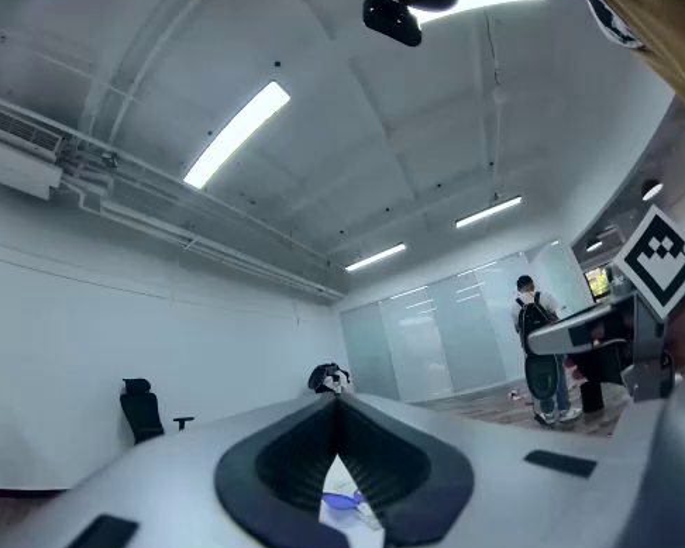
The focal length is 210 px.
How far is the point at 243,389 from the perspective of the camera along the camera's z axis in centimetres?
255.0

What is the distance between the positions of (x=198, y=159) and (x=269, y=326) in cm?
274.8

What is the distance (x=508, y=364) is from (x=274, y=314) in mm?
4544

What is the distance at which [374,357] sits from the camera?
462.3cm

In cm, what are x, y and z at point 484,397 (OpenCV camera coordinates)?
(250.6, 211.1, 296.9)

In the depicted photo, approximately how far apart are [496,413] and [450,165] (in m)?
3.94

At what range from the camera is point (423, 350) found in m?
4.15

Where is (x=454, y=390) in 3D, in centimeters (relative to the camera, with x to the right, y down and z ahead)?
(226.5, 229.2, 360.3)

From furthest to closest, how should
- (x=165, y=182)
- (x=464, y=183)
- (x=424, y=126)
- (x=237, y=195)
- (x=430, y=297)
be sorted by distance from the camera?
(x=430, y=297)
(x=464, y=183)
(x=237, y=195)
(x=424, y=126)
(x=165, y=182)

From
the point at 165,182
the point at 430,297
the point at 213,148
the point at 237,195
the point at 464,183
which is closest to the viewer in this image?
the point at 213,148

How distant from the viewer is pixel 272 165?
2.75 metres

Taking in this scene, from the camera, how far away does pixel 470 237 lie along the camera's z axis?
4347 mm

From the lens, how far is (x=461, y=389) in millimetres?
3552

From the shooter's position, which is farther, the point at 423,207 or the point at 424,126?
the point at 423,207

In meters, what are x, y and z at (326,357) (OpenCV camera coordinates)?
(-0.357, 1.855, 4.499)

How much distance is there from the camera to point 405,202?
13.201 ft

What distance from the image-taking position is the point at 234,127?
1.33 metres

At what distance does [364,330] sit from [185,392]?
384.0 centimetres

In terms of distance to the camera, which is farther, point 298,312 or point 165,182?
point 298,312

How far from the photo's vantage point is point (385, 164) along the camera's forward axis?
3022mm

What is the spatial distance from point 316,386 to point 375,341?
1824 millimetres

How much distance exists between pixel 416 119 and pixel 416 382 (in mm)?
4665

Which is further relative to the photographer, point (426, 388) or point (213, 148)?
point (426, 388)
